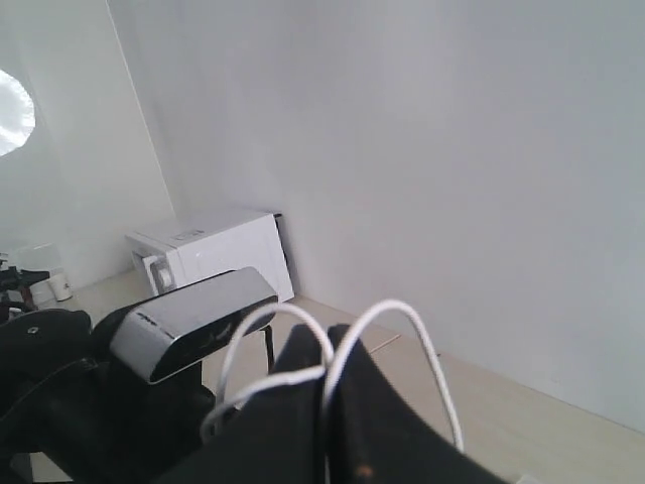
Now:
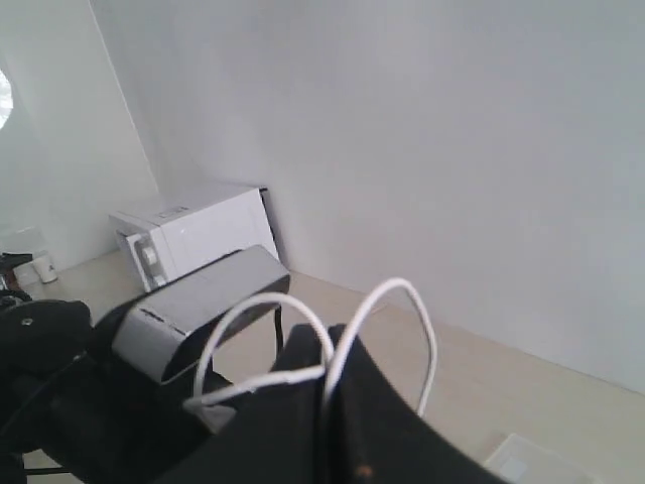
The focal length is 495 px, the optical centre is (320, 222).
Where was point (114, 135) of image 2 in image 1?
[134, 158]
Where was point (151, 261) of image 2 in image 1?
[166, 283]
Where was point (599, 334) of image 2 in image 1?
[612, 373]
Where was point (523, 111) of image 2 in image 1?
[538, 149]
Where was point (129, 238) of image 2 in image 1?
[145, 259]
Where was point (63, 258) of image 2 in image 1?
[79, 277]
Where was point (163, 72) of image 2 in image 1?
[185, 98]
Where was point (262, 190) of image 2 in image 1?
[277, 215]
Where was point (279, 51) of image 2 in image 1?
[299, 84]
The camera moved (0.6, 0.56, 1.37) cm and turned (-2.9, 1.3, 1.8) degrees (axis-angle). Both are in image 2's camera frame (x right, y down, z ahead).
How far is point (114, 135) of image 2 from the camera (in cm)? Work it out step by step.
In image 1: (134, 158)
Lens distortion: small
Without the rotation = (134, 158) rotated by (2.9, -1.3, -1.8) degrees = (117, 138)
Disparity in x = 117 - 114 = 3 px, too small to triangulate
Estimated depth ~ 199.1 cm
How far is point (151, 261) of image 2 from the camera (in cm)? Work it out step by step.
In image 1: (166, 283)
Lens distortion: small
Without the rotation = (166, 283) rotated by (2.9, -1.3, -1.8) degrees = (156, 263)
Disparity in x = 156 - 151 = 5 px, too small to triangulate
Estimated depth ~ 119.9 cm
